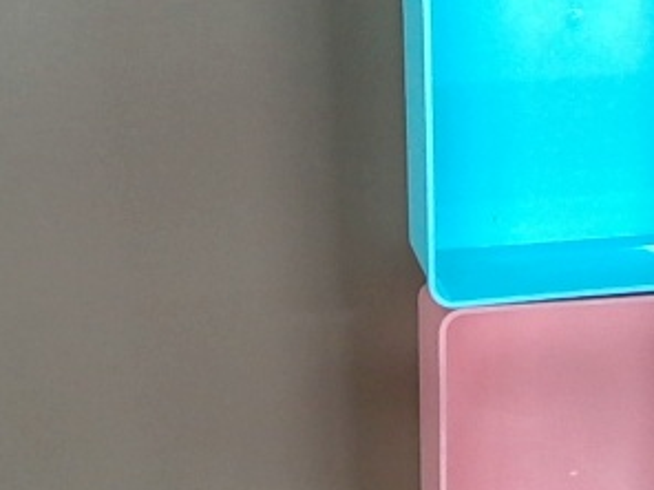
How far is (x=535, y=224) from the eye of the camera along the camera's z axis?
0.606 m

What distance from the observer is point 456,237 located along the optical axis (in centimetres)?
60.2

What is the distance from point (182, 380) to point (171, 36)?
0.781 feet

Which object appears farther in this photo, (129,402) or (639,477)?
(639,477)

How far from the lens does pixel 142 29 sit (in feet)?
1.799

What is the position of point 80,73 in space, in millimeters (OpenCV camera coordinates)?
(-162, -112, 549)

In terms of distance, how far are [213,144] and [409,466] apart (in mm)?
276

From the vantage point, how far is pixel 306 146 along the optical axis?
0.577 metres

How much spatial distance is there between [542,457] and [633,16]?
0.315m

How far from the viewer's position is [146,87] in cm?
55.6

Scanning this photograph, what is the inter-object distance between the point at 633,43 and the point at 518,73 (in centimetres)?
7.7

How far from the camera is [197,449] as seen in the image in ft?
2.015

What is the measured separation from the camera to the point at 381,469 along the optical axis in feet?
2.078

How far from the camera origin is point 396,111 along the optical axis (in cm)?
57.9

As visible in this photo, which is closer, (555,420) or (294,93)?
(294,93)

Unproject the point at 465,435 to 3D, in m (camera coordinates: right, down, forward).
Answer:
(0.099, 0.140, 0.634)

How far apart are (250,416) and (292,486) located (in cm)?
6.4

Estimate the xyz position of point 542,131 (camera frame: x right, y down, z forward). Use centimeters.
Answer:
(14.3, -7.6, 59.4)

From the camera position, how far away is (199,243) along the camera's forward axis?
583 mm

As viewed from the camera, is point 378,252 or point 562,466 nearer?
point 378,252

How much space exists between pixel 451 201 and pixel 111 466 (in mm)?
309
